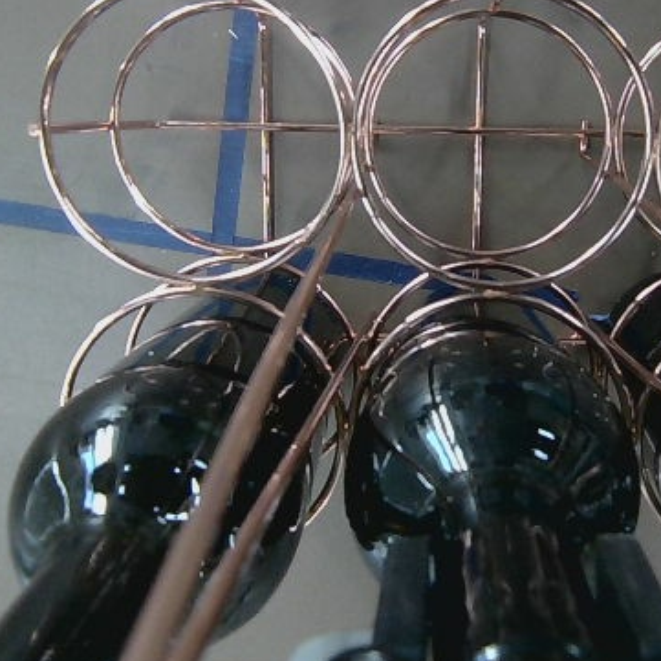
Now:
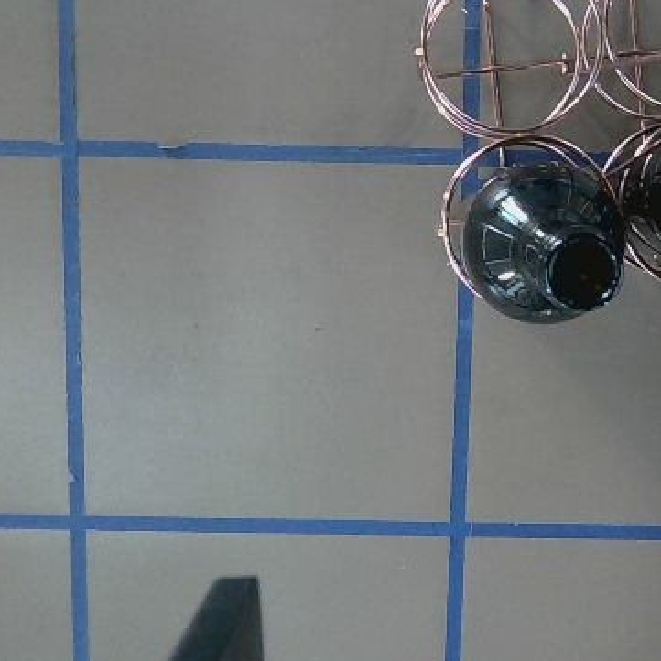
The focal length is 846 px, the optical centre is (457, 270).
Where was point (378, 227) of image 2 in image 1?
[80, 326]
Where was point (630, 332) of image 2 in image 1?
hidden
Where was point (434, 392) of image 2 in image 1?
hidden
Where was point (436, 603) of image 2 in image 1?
out of view
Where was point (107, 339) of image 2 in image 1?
out of view
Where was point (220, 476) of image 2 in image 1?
out of view
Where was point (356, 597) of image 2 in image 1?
out of view
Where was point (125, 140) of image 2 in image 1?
out of view
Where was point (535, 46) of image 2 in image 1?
[331, 100]
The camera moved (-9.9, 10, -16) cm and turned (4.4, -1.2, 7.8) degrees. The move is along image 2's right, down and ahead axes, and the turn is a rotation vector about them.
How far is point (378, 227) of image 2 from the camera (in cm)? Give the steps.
In image 1: (80, 326)
Lens distortion: small
Without the rotation = (80, 326) rotated by (-4.4, 1.2, -7.8) degrees = (113, 440)
Parallax in x = 113 - 378 = -265 px
Pixels from centre = 113 - 457 = -344 px
Depth = (focal length · move right - pixels from centre · move ahead) / parallax = (846 · (-9.9) - (-344) · (-16)) / (-265) = (-8375.4 - 5504) / (-265) = -13879.4 / (-265) = 52.4 cm
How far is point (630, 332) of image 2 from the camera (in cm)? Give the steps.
In image 1: hidden, so can't triangulate
Depth ≈ 53.5 cm
